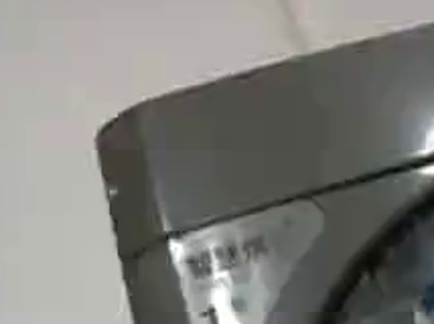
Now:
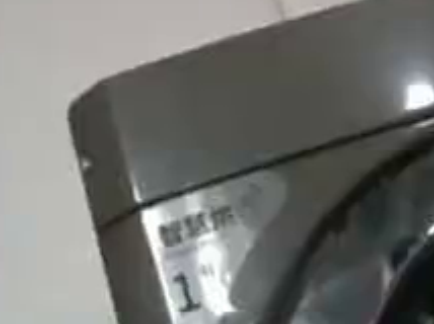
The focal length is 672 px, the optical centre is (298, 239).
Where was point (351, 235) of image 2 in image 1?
[389, 272]
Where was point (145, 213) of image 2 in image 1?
[173, 244]
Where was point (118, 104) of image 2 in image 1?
[148, 132]
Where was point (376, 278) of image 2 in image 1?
[415, 318]
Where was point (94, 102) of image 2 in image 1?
[121, 129]
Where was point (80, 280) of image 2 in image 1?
[93, 313]
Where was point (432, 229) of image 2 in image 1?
out of view
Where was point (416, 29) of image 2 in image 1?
out of view
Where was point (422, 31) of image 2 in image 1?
out of view
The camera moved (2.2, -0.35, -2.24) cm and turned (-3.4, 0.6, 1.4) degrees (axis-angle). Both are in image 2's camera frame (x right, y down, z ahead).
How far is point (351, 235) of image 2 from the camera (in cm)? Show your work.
Same point in image 1: (389, 272)
Lens distortion: small
Corrected for the turn = (389, 272) rotated by (3.4, -0.6, -1.4) degrees = (382, 230)
Parallax in x = 382 - 351 = 31 px
Pixels from centre = 382 - 298 = 84 px
Depth = (focal length * move right - pixels from centre * move ahead) / parallax = (672 * 2.2 - 84 * (-2.24)) / 31 = (1478.4 - (-188.16)) / 31 = 1666.56 / 31 = 53.8 cm
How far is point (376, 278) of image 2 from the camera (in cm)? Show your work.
Same point in image 1: (415, 318)
Lens distortion: small
Corrected for the turn = (415, 318) rotated by (3.4, -0.6, -1.4) degrees = (409, 275)
Parallax in x = 409 - 376 = 33 px
Pixels from centre = 409 - 298 = 111 px
Depth = (focal length * move right - pixels from centre * move ahead) / parallax = (672 * 2.2 - 111 * (-2.24)) / 33 = (1478.4 - (-248.64)) / 33 = 1727.04 / 33 = 52.3 cm
